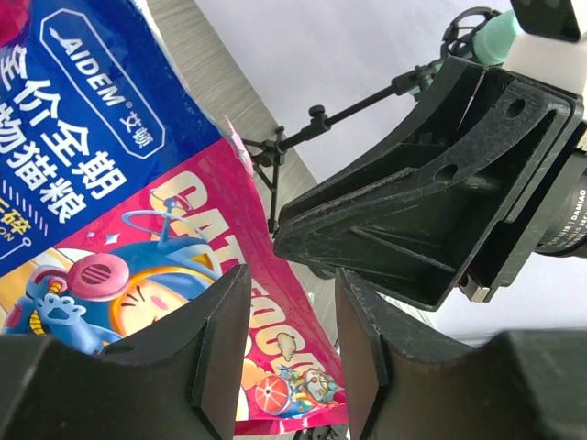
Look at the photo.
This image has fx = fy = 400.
Between the spot at pixel column 576, row 280 and the spot at pixel column 440, row 178, the one that comes first in depth is the spot at pixel column 440, row 178.
Of the spot at pixel column 302, row 173 and the spot at pixel column 527, row 219, nearest the camera position is the spot at pixel column 527, row 219.
The real-world distance between the spot at pixel column 527, row 219 and the spot at pixel column 576, row 280 is approximately 0.71 m.
